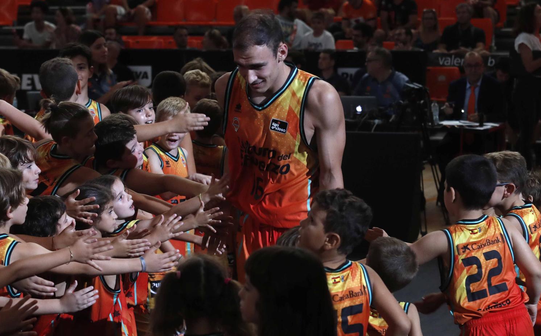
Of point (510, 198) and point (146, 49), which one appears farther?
point (146, 49)

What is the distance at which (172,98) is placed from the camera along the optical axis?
17.8ft

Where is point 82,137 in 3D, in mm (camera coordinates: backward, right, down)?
(-4339, -1046, -167)

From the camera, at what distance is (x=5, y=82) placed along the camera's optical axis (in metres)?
5.62

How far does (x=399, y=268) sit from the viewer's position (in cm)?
332

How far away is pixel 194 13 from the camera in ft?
49.3

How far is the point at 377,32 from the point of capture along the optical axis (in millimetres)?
11659

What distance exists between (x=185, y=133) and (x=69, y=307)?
1.93 metres

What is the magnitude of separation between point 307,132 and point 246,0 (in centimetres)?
1125

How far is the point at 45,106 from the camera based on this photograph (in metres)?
5.20

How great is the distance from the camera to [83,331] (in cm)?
368

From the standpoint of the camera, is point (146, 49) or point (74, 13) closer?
point (146, 49)

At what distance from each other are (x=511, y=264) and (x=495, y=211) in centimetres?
118

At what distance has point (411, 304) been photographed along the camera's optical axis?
3375 millimetres

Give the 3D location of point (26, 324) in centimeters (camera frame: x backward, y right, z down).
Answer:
(-284, -89, 57)

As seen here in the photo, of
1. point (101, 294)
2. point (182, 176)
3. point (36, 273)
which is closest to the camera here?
point (36, 273)

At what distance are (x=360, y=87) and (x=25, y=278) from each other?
23.2 ft

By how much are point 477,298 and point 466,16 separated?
8.47m

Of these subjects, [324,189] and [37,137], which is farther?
[37,137]

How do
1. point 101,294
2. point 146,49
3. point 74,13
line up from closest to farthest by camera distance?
1. point 101,294
2. point 146,49
3. point 74,13

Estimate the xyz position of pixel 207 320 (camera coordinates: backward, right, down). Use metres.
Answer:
(-2.54, -0.21, 0.50)

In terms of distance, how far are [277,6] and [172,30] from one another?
227 cm

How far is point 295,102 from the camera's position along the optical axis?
3.74m
